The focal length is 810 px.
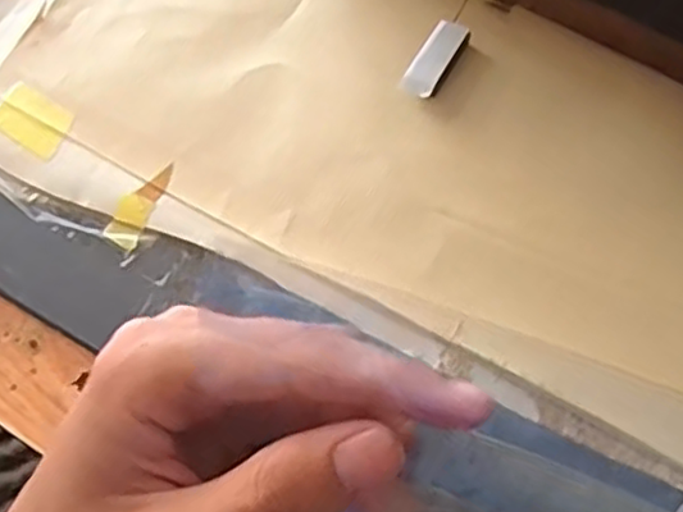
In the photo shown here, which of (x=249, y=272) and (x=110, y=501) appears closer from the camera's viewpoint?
(x=110, y=501)

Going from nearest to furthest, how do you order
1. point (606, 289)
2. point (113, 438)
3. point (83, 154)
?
point (113, 438)
point (606, 289)
point (83, 154)

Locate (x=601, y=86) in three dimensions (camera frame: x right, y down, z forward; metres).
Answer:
(0.096, -0.063, 0.298)

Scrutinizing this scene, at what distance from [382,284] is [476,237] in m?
0.036

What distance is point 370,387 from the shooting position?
17.5 cm

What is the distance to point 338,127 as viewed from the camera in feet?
0.970

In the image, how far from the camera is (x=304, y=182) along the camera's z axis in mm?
288

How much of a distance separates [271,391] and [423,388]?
34mm

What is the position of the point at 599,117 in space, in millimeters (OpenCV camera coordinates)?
(93, -50, 291)

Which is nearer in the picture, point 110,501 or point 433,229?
point 110,501

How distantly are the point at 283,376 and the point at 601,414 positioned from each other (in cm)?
12.1

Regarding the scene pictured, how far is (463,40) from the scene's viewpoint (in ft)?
0.983

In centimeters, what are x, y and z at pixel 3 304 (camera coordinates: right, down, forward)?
(-11.6, 1.7, 28.3)

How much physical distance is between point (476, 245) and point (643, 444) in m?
0.084

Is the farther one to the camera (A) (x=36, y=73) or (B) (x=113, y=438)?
(A) (x=36, y=73)

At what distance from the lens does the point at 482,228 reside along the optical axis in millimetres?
276

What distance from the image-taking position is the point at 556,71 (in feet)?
0.989

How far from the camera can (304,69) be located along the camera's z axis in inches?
12.11

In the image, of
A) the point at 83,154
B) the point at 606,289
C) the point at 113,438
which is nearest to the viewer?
the point at 113,438

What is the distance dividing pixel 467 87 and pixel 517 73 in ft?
0.066

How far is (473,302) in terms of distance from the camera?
0.266 meters

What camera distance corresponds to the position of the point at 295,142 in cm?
29.4

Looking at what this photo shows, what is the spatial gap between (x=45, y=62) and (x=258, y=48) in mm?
81
